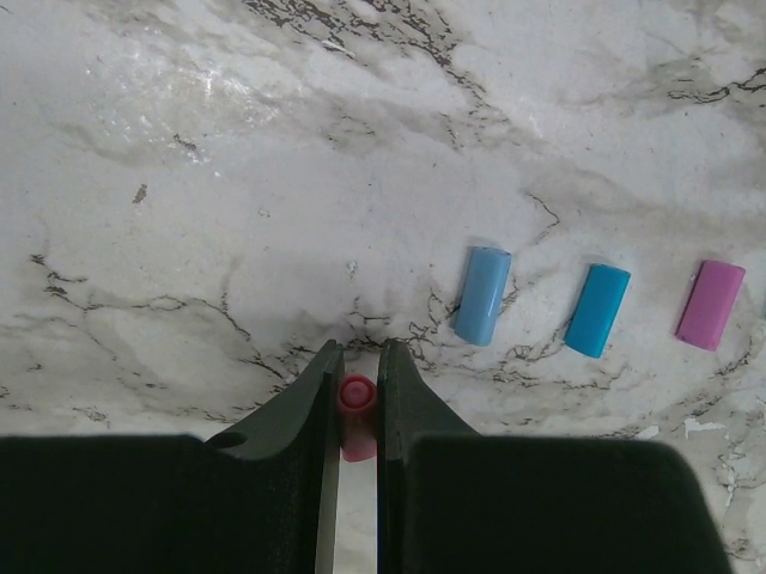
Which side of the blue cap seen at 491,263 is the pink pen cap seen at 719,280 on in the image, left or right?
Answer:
Right.
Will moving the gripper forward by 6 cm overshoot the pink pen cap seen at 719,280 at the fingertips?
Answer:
Yes.
